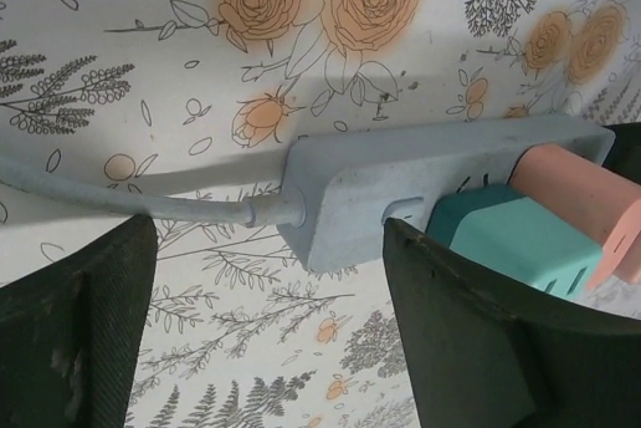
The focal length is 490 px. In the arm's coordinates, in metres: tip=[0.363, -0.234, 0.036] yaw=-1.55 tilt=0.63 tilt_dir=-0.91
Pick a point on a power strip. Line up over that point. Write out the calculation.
Power strip: at (358, 178)
Going straight down, the gripper lands at: (230, 186)
Error right in the picture ≈ 0.033 m
Error up in the picture ≈ 0.008 m
Picture right, in the arm's axes = (cos(yaw), sin(yaw)) = (cos(-1.55), sin(-1.55)) = (0.021, -1.000)
Picture up, in the arm's axes = (-sin(yaw), cos(yaw)) = (1.000, 0.021)
Move = error right × picture right + error up × picture up = 0.033 × (0.021, -1.000) + 0.008 × (1.000, 0.021) = (0.009, -0.033) m
Target = tip + move = (0.363, -0.234) + (0.009, -0.033) = (0.372, -0.267) m
Distance to move = √(0.009² + (-0.033)²) = 0.034 m
Lined up already (within 0.02 m)? 0.034 ≥ 0.02, so no
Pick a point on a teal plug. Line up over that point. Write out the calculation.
Teal plug: at (493, 225)
Going straight down, the gripper lands at: (230, 186)
Error right in the picture ≈ 0.077 m
Error up in the picture ≈ -0.013 m
Picture right, in the arm's axes = (cos(yaw), sin(yaw)) = (cos(-1.55), sin(-1.55)) = (0.021, -1.000)
Picture up, in the arm's axes = (-sin(yaw), cos(yaw)) = (1.000, 0.021)
Move = error right × picture right + error up × picture up = 0.077 × (0.021, -1.000) + (-0.013) × (1.000, 0.021) = (-0.011, -0.077) m
Target = tip + move = (0.363, -0.234) + (-0.011, -0.077) = (0.352, -0.311) m
Distance to move = √((-0.011)² + (-0.077)²) = 0.078 m
Lined up already (within 0.02 m)? 0.078 ≥ 0.02, so no
